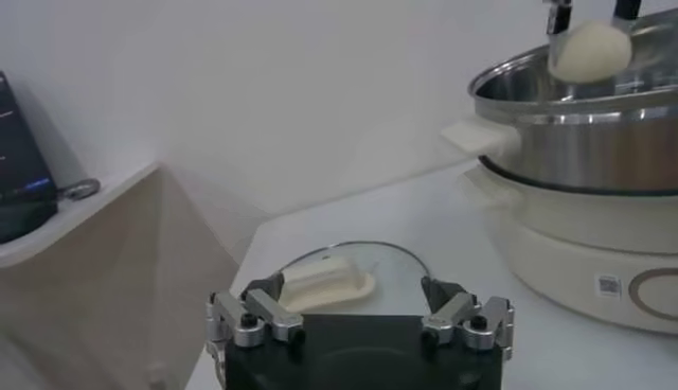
Give me the range from the camera to the point at <646, 185>. Round it.
Approximately 24 centimetres.
Camera-to-point at <522, 100> range? Round it.
Approximately 43 centimetres.
Tell me the distance from the viewpoint to the point at <70, 47>. Round it.
Approximately 65 centimetres.
depth from camera for the point at <217, 24>
Round it.
Approximately 62 centimetres.
Distance between the point at <369, 304> and the point at <522, 100> please
Round it.
Approximately 32 centimetres.
The point at <186, 325> is how far from the camera? Round it.
Approximately 93 centimetres.
